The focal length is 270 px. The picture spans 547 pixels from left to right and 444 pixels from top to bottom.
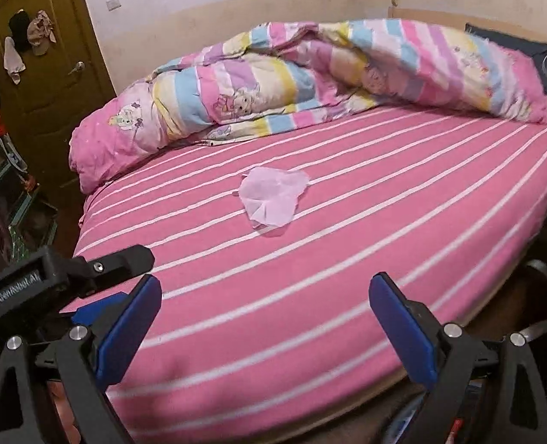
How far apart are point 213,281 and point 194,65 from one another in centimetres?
72.1

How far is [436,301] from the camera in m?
0.326

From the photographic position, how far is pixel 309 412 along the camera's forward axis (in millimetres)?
288

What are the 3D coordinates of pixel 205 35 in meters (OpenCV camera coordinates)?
(-0.444, -1.232, 1.397)

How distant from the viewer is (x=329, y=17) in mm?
1588

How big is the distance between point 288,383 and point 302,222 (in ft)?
0.820

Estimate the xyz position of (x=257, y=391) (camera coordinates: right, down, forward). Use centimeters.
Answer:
(-1.8, 21.1, 28.0)

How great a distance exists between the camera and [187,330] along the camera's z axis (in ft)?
1.050

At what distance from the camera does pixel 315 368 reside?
29.3cm

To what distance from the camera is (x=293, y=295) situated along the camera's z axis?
337 millimetres

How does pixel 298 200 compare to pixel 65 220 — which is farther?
pixel 65 220

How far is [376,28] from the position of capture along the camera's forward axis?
0.706 metres

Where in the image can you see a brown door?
(45, 78)

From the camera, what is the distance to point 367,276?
336mm

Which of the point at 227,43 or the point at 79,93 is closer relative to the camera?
the point at 227,43

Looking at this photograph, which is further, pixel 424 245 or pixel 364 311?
pixel 424 245

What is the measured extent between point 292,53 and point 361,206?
52.6 cm

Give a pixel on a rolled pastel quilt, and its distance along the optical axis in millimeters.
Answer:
(265,91), 672 millimeters

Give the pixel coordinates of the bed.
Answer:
(351, 315)

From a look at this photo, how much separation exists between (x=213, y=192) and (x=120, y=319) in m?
0.478
